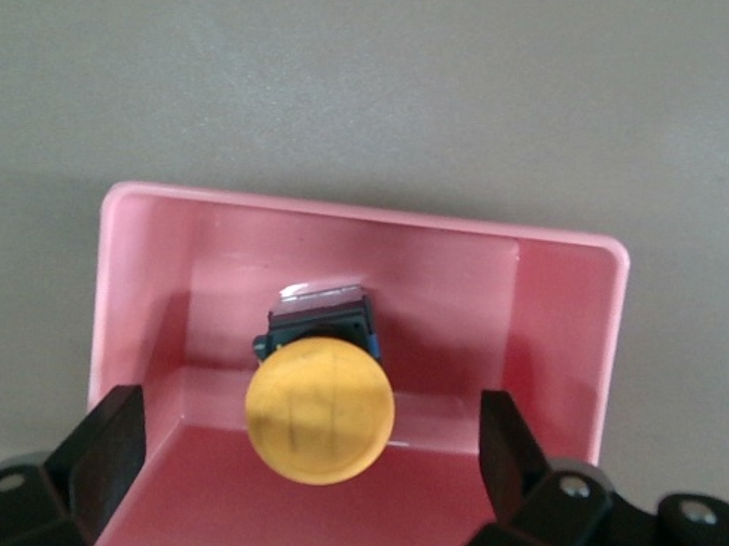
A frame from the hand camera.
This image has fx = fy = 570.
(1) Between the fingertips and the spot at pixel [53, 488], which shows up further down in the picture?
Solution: the spot at pixel [53, 488]
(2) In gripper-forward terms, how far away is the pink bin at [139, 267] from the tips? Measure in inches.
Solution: ~0.5 in
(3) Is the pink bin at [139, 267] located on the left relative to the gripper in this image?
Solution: yep
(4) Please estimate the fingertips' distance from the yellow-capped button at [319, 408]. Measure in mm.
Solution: ~19 mm
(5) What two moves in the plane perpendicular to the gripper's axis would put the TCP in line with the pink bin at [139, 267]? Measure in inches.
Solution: 2.1 in to the left / 1.5 in up
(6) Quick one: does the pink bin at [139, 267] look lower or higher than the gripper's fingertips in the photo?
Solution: higher
